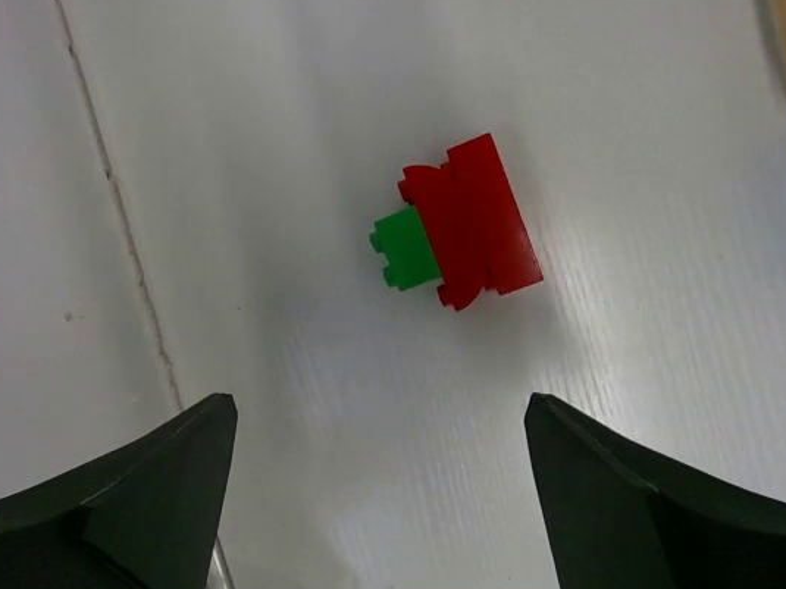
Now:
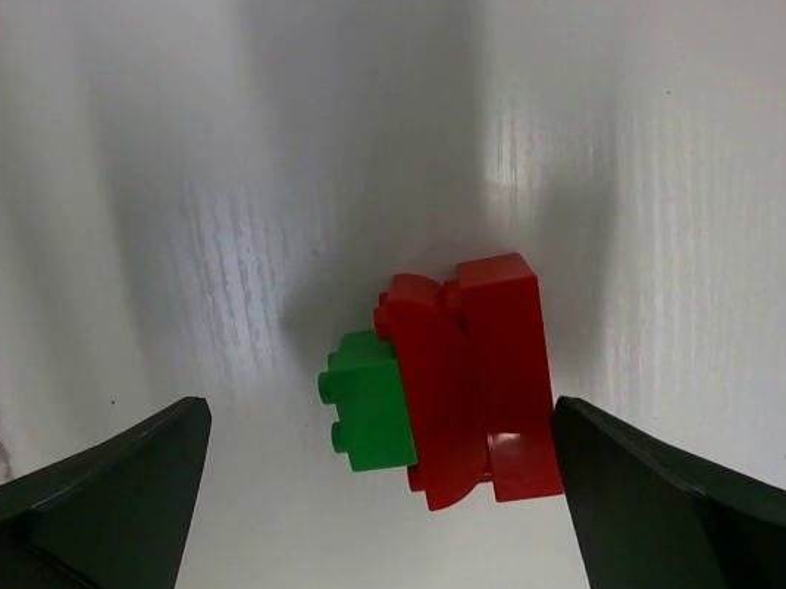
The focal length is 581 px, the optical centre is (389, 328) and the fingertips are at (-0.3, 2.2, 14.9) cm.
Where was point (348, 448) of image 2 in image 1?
[396, 281]
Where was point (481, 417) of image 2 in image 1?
[477, 238]
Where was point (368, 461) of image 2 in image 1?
[409, 282]
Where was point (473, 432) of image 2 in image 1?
[475, 252]
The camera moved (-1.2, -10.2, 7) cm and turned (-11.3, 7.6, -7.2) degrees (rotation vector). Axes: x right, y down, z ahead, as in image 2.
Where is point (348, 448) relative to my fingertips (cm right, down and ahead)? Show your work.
In image 1: (396, 281)
Lens distortion: small
With the camera's turn undone = (396, 281) rotated by (11.3, -7.6, 7.2) degrees = (331, 158)
Shift in y = 158 − 448 = -290 px
Pixels from centre = 158 − 328 = -170 px
Depth = (focal length × move down − pixels from centre × move ahead) / shift = (581 × (-10.2) − (-170) × 7) / (-290) = (-5926.2 − (-1190)) / (-290) = -4736.2 / (-290) = 16.3 cm
Right of the camera = (x − centre x) × depth / focal length = (348 − 389) × 16.3 / 581 = -1.2 cm
Down from the camera = (y − centre y) × depth / focal length = (448 − 328) × 16.3 / 581 = 3.4 cm
Offset = (right, down, depth) − fingertips = (-1.2, 3.4, 16.3) − (-0.3, 2.2, 14.9) = (-0.9, 1.2, 1.4) cm
Would closing now pinch that exact spot? no
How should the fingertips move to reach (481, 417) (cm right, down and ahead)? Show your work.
In image 1: (477, 238)
Lens distortion: small
With the camera's turn undone = (477, 238) rotated by (11.3, -7.6, 7.2) degrees = (420, 125)
Shift in y = 125 − 417 = -292 px
Pixels from centre = 125 − 328 = -203 px
Depth = (focal length × move down − pixels from centre × move ahead) / shift = (581 × (-10.2) − (-203) × 7) / (-292) = (-5926.2 − (-1421)) / (-292) = -4505.2 / (-292) = 15.4 cm
Right of the camera = (x − centre x) × depth / focal length = (481 − 389) × 15.4 / 581 = 2.4 cm
Down from the camera = (y − centre y) × depth / focal length = (417 − 328) × 15.4 / 581 = 2.4 cm
Offset = (right, down, depth) − fingertips = (2.4, 2.4, 15.4) − (-0.3, 2.2, 14.9) = (2.7, 0.2, 0.5) cm
Would closing now pinch that exact spot? maybe
